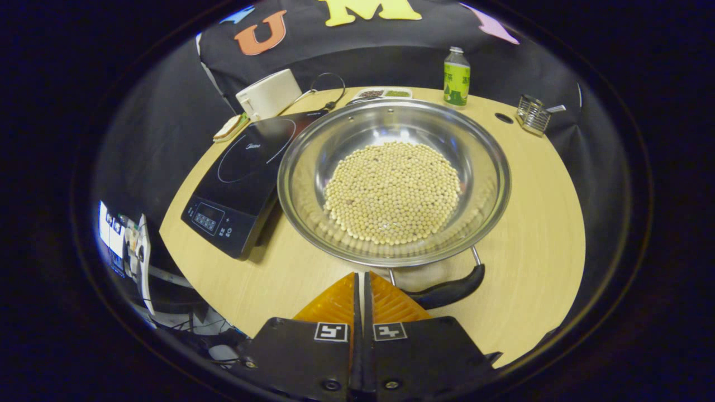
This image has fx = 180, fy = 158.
(1) How far is the spot at pixel (243, 236) from me, looking through this camera (metres)? Answer in a sentence.
Solution: The distance from the camera to the spot at pixel (243, 236) is 0.197 m.
(2) Which lies at the greater depth: the spot at pixel (401, 292) or the spot at pixel (511, 199)? Answer in a sentence.
Solution: Of the two, the spot at pixel (401, 292) and the spot at pixel (511, 199), the farther is the spot at pixel (511, 199).
(3) Measure the straight-line distance from the spot at pixel (243, 236) to the spot at pixel (276, 159). (Unit: metres) Answer in a sentence.
Solution: Measured point to point, the spot at pixel (243, 236) and the spot at pixel (276, 159) are 0.153 m apart.
(4) The spot at pixel (236, 202) and the spot at pixel (276, 159): which one is nearer to the camera? Answer in a sentence.
Solution: Depth-wise, of the spot at pixel (236, 202) and the spot at pixel (276, 159), the nearer is the spot at pixel (236, 202).
